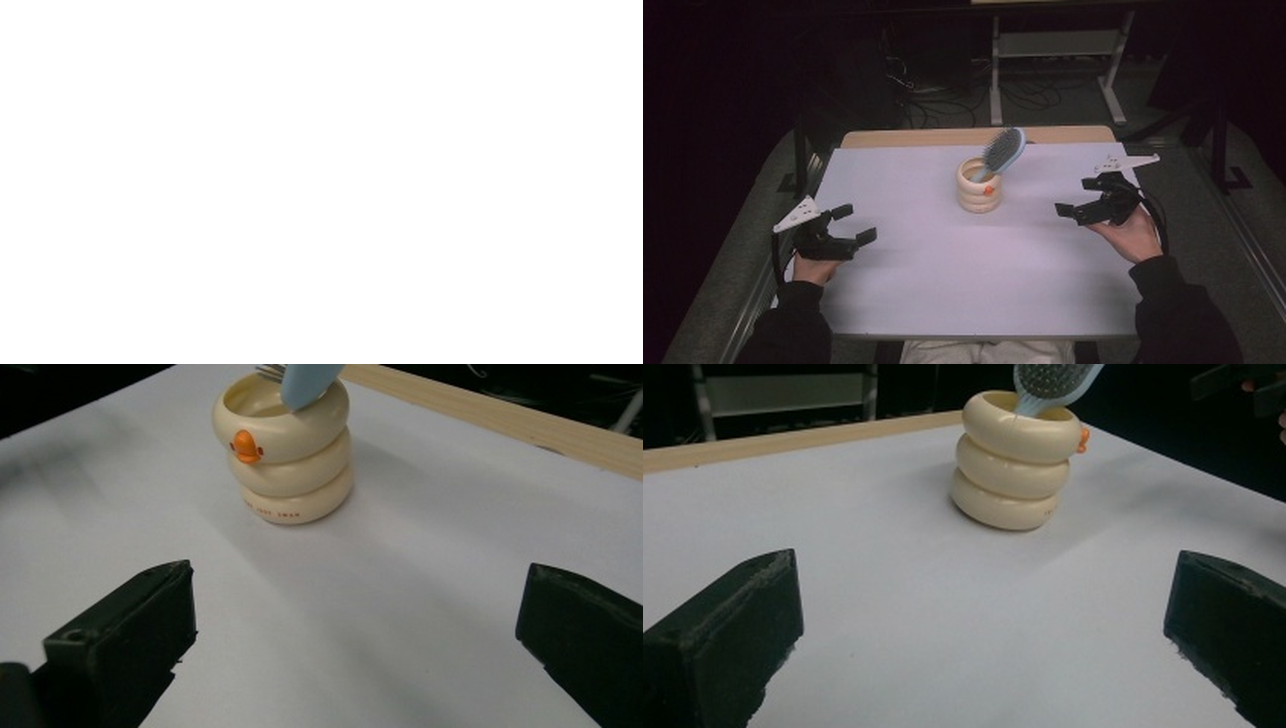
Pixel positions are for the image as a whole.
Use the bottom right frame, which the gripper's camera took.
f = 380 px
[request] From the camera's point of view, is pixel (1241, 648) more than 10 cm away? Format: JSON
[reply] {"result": false}
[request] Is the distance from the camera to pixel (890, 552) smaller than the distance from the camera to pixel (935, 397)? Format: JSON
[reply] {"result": true}
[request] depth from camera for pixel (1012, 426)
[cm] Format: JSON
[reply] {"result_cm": 28.4}
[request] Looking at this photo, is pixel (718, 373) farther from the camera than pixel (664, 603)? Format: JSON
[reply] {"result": true}
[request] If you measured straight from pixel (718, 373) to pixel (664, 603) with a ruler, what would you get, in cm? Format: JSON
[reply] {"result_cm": 155.6}
